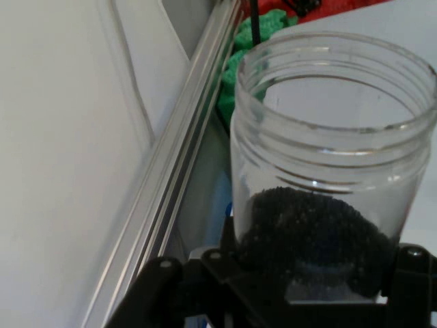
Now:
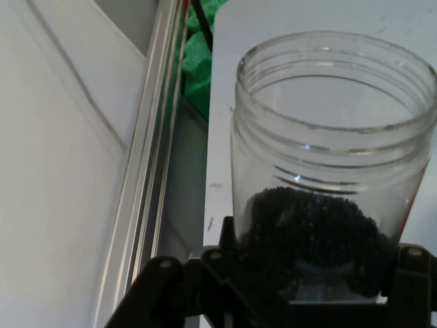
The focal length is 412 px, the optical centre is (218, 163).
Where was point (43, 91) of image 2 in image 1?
[96, 65]
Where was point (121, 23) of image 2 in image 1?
[176, 22]
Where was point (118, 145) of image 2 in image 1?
[148, 134]
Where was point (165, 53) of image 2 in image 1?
[211, 60]
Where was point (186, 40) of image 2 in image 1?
[231, 54]
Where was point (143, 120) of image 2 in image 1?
[178, 118]
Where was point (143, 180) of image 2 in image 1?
[169, 174]
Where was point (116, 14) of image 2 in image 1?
[174, 12]
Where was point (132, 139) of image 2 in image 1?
[163, 133]
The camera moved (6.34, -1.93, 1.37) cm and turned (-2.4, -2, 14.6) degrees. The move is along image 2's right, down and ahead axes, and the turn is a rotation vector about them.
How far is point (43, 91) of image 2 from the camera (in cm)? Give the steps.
In image 1: (96, 65)
Lens distortion: small
Corrected for the turn = (96, 65) rotated by (2.4, 2, -14.6) degrees = (87, 80)
Shift in x = 87 - 43 = 44 px
Pixels from centre = 87 - 218 = -131 px
Depth = (focal length * move right - pixels from centre * move ahead) / shift = (412 * 6.34 - (-131) * 1.37) / 44 = (2612.08 - (-179.47)) / 44 = 2791.55 / 44 = 63.4 cm
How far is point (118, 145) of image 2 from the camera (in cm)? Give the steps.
In image 1: (148, 134)
Lens distortion: small
Corrected for the turn = (148, 134) rotated by (2.4, 2, -14.6) degrees = (155, 134)
Shift in x = 155 - 118 = 37 px
Pixels from centre = 155 - 218 = -63 px
Depth = (focal length * move right - pixels from centre * move ahead) / shift = (412 * 6.34 - (-63) * 1.37) / 37 = (2612.08 - (-86.31)) / 37 = 2698.39 / 37 = 72.9 cm
